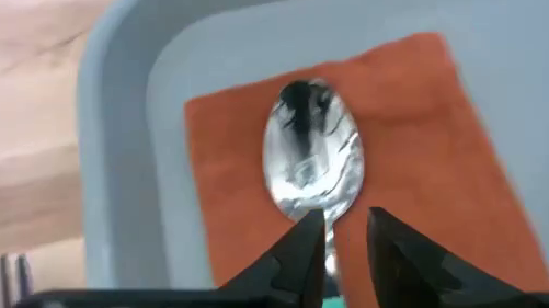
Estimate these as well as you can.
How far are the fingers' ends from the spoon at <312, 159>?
It's 4.4 cm.
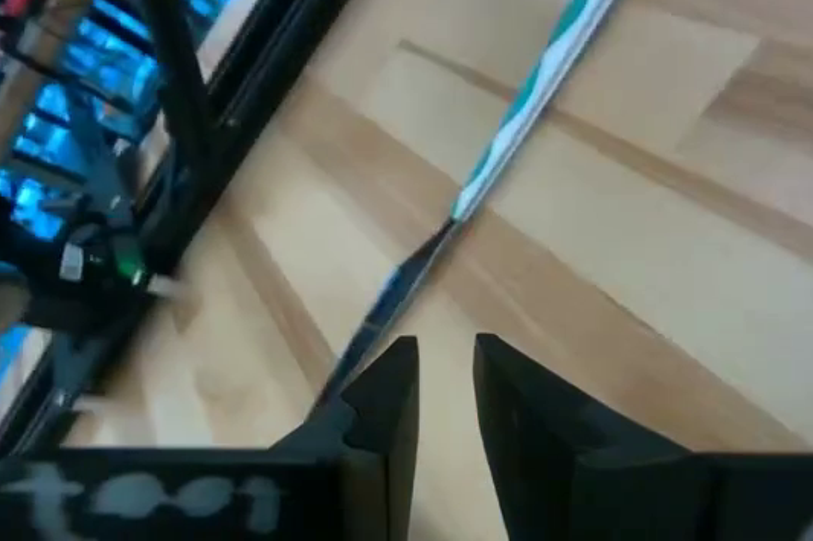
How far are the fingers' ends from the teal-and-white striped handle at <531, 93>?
It's 12.6 cm.
